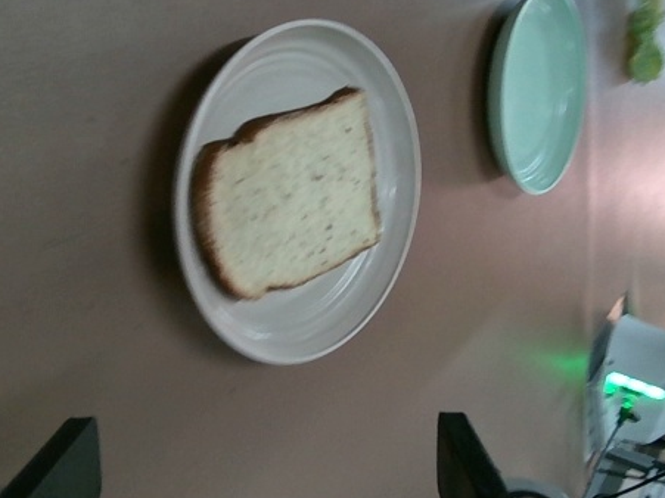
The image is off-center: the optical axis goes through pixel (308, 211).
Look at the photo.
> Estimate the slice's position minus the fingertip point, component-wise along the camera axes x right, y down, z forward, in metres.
(-0.003, -0.064, 0.161)
